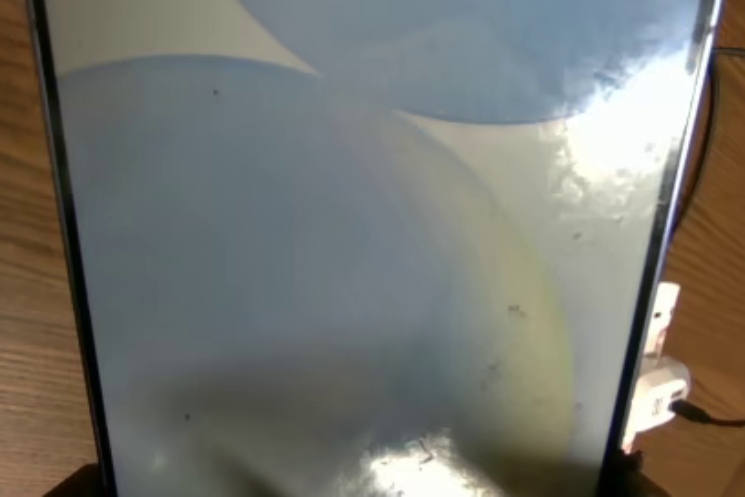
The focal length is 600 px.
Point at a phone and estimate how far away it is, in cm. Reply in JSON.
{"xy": [369, 139], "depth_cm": 6.8}
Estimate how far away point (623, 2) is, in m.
0.062
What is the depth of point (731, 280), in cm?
53.3
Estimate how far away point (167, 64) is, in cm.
6.7
